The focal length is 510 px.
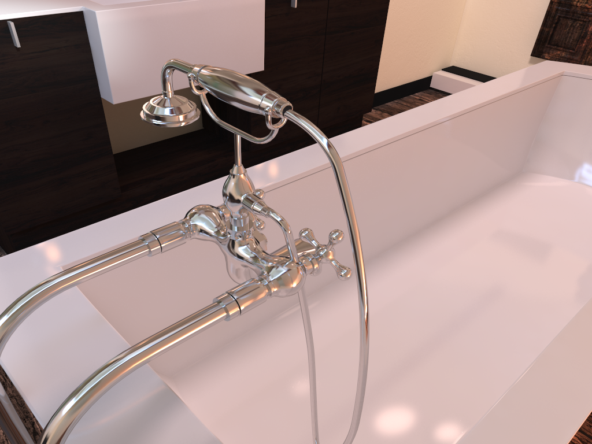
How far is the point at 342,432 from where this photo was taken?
1.05m

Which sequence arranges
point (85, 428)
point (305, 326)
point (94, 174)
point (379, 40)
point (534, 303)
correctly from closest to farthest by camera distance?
point (85, 428), point (305, 326), point (534, 303), point (94, 174), point (379, 40)

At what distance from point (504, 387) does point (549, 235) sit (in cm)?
71

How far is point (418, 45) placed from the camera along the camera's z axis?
3.38 metres

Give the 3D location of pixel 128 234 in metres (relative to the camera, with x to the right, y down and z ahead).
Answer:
(-0.30, -0.01, 0.91)

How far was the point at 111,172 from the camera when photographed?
1814mm

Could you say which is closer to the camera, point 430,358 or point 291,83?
point 430,358

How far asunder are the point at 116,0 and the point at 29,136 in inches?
22.9

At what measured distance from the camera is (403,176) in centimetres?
145

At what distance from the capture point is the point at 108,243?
885mm

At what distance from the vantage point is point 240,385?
1.12 meters

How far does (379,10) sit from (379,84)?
0.94 meters

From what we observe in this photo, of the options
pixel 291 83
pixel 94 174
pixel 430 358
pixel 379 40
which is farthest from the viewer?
pixel 379 40

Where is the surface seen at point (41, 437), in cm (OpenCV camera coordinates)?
(-24, 18, 48)

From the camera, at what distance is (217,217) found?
67 centimetres

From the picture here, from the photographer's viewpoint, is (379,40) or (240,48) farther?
(379,40)

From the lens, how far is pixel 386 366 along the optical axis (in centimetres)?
119

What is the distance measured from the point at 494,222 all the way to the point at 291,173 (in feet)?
2.91

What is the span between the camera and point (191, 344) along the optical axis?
1.15 meters

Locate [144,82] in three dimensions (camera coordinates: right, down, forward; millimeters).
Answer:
(-485, -513, 1643)

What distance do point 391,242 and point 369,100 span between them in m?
1.34

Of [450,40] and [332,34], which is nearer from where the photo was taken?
[332,34]

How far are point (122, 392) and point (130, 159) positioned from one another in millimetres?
1658
